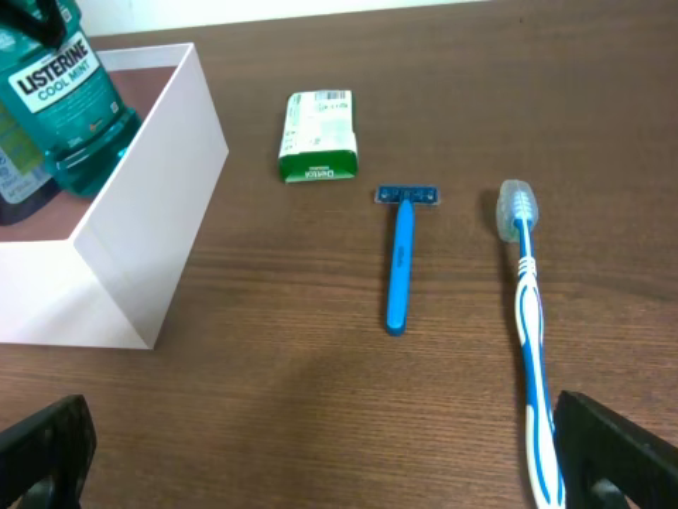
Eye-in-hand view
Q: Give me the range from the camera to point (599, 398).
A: 221 mm.
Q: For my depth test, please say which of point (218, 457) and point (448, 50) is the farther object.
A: Point (448, 50).
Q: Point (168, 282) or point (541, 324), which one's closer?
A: Point (541, 324).
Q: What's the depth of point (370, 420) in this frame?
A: 223 mm.
